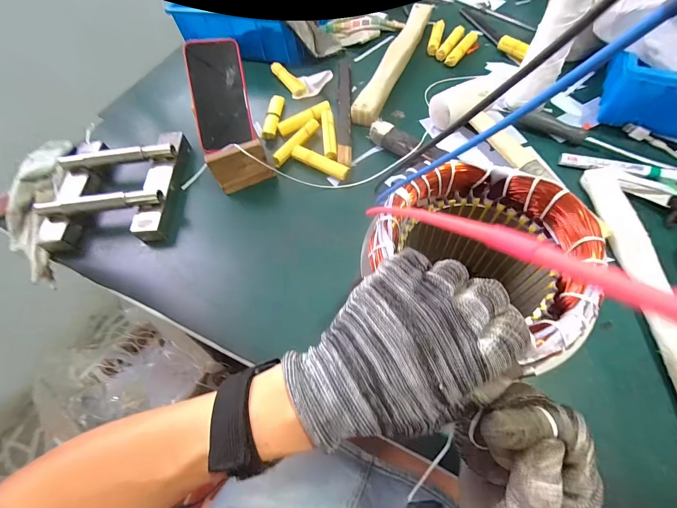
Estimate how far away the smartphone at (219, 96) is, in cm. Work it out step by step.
Opposite edges: (199, 40), (220, 149)
Real size across the line of sight ≈ 17.3 cm
Size in pixels = √((220 − 199)² + (149 − 40)²) = 111 px
Focal length ≈ 300 px
Depth = focal length × real size ÷ size in pixels = 300 × 17.3 ÷ 111 = 46.8 cm
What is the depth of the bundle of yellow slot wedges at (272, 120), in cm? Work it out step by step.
Opposite edges: (279, 95), (266, 140)
Real size across the line of sight ≈ 8.1 cm
Size in pixels = √((279 − 266)² + (140 − 95)²) = 47 px
Depth = focal length × real size ÷ size in pixels = 300 × 8.1 ÷ 47 = 51.7 cm
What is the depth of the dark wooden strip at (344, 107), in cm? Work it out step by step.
Opposite edges: (344, 59), (345, 166)
Real size across the line of sight ≈ 18.1 cm
Size in pixels = √((345 − 344)² + (166 − 59)²) = 107 px
Depth = focal length × real size ÷ size in pixels = 300 × 18.1 ÷ 107 = 50.7 cm
